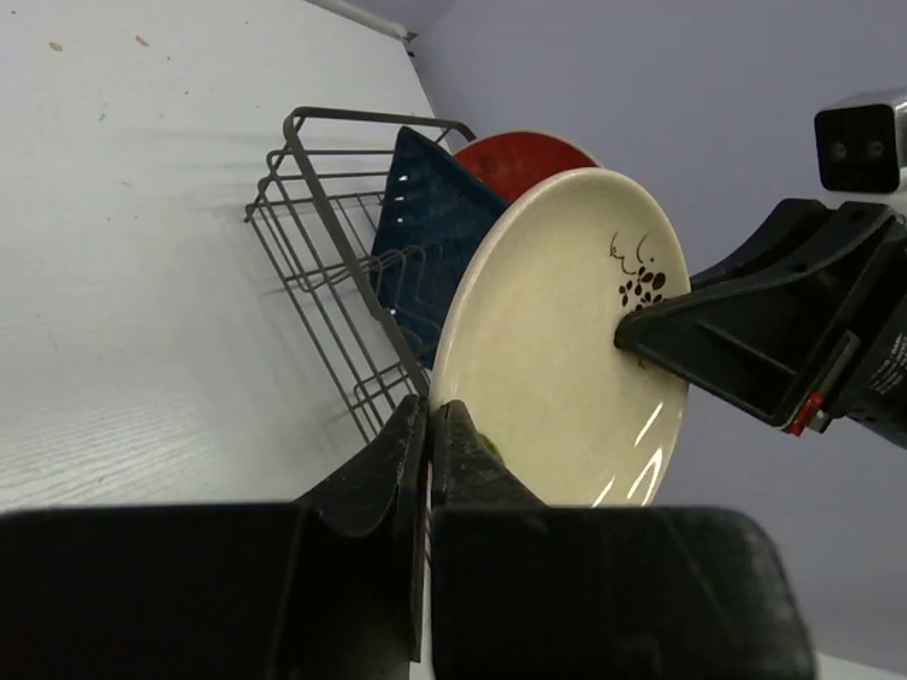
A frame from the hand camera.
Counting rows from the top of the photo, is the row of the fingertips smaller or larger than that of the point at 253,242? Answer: larger
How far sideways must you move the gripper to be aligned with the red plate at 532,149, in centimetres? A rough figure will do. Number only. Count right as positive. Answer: 7
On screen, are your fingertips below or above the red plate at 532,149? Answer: below
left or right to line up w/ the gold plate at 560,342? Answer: right
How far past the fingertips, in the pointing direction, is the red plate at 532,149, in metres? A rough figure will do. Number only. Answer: 0.36
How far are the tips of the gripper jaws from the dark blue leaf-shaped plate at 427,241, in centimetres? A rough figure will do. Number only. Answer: 33
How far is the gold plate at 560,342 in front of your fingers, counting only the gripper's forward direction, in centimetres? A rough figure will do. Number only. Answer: 5
